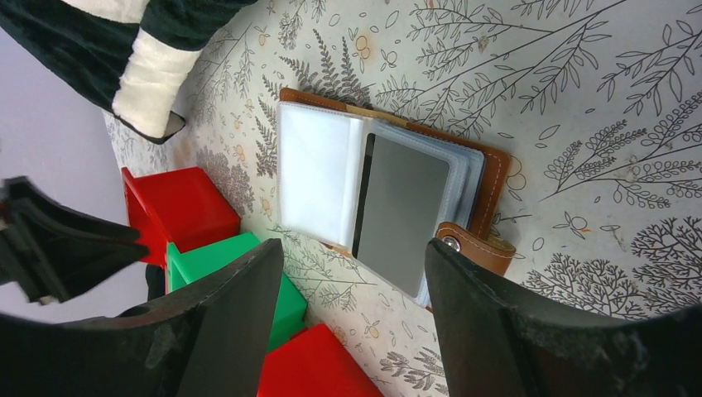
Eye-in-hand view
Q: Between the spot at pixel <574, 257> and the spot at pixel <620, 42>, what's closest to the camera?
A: The spot at pixel <620, 42>.
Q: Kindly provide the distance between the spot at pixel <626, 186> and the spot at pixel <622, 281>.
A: 3.9 centimeters.
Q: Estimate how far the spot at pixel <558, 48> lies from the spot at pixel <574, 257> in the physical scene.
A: 8.6 centimeters.
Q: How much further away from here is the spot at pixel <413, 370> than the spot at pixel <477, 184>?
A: 7.4 centimeters.
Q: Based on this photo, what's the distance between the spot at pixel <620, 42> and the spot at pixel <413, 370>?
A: 21.5 centimeters.
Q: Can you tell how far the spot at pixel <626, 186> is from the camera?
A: 13.3 centimeters.
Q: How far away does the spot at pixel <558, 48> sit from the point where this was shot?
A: 13.7 centimeters.
